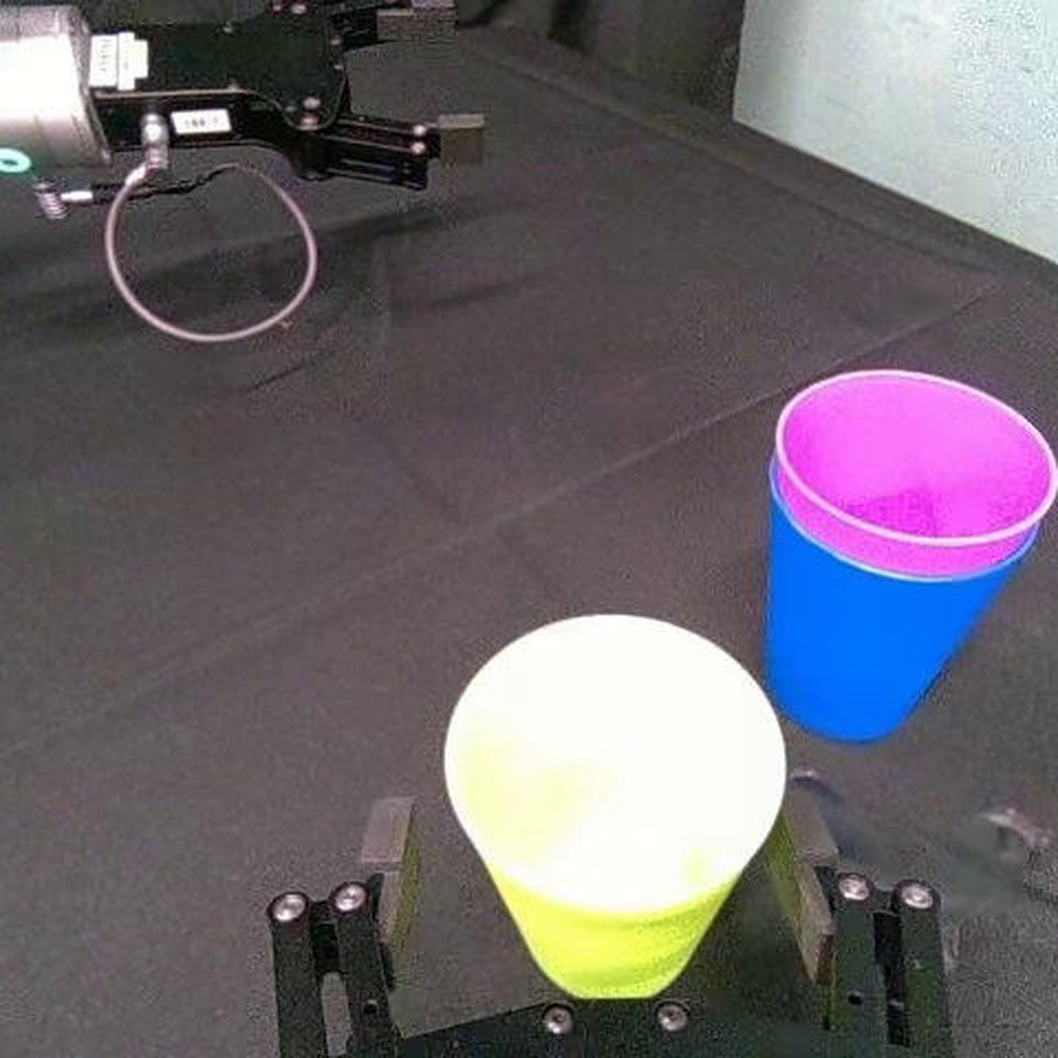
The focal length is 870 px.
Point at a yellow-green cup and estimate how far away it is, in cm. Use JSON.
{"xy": [613, 748], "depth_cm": 18.5}
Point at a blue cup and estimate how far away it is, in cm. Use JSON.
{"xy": [860, 638], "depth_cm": 21.4}
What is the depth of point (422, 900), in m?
0.23
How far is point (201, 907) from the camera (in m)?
0.23
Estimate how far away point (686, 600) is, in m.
0.30
